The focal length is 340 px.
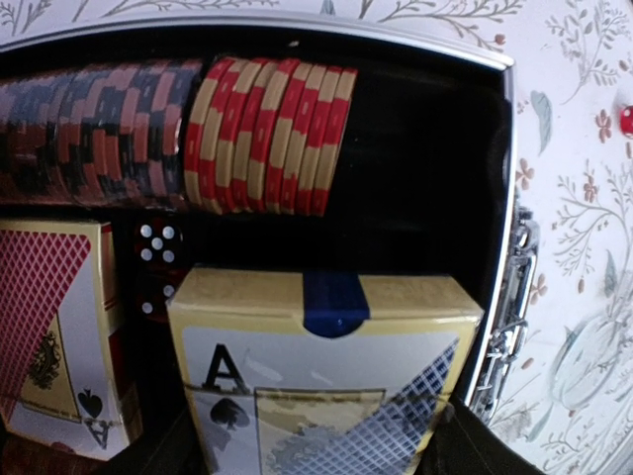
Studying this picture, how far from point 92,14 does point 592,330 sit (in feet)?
0.932

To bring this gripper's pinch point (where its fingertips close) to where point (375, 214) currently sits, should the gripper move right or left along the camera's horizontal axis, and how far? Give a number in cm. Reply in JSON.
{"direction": "right", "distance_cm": 1.8}

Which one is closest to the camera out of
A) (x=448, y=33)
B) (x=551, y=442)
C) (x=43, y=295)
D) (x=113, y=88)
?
(x=113, y=88)

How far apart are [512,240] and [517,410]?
12.1 centimetres

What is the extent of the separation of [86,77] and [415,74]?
8.5cm

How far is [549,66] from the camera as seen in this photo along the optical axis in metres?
0.114

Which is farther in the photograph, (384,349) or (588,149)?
(588,149)

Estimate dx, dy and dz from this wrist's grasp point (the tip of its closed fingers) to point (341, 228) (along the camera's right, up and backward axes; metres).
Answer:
(0.007, 0.053, -0.001)

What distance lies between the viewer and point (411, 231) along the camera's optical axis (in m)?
0.098

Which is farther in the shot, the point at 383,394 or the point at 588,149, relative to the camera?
the point at 588,149

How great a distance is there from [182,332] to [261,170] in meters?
0.036

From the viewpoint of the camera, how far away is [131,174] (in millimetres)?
65

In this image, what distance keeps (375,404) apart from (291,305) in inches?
1.19

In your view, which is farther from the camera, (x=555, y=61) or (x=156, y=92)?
(x=555, y=61)

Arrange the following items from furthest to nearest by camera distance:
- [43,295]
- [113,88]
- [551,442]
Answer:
[551,442], [43,295], [113,88]

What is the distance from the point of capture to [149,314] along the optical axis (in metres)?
0.093

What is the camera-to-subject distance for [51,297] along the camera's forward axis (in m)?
0.082

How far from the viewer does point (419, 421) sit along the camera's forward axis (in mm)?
70

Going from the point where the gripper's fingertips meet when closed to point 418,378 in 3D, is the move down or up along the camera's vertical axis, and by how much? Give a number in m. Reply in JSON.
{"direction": "up", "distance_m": 0.020}

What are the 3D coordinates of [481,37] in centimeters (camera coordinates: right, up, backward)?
(6.7, 7.9, -10.9)

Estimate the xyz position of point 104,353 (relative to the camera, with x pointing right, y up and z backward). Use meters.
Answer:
(-0.065, -0.038, -0.087)

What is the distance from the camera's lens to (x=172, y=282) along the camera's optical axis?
0.092 metres

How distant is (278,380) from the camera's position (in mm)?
64

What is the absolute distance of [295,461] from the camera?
0.235 feet

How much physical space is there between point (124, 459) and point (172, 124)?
7.1 cm

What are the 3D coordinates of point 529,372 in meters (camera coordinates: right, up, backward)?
(0.114, -0.074, -0.143)

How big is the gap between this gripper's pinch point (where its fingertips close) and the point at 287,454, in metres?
0.024
